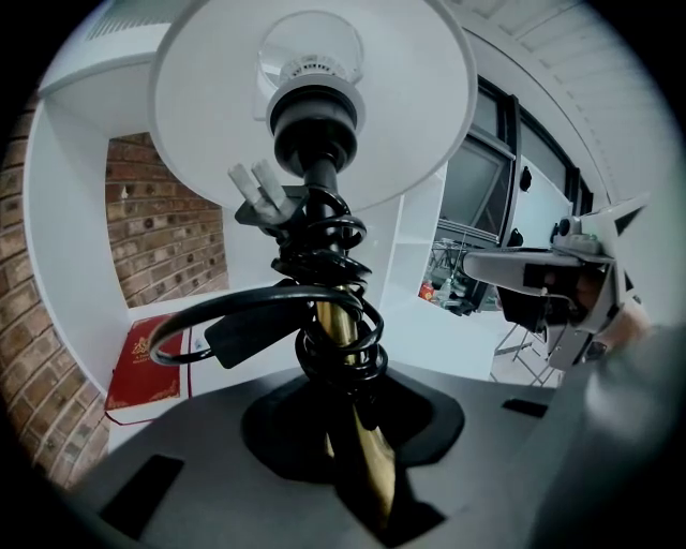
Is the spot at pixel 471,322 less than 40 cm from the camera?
no

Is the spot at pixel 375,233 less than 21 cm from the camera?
no

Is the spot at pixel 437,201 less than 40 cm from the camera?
no

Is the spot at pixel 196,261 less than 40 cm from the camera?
no

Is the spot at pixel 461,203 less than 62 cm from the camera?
no

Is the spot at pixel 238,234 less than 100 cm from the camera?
yes

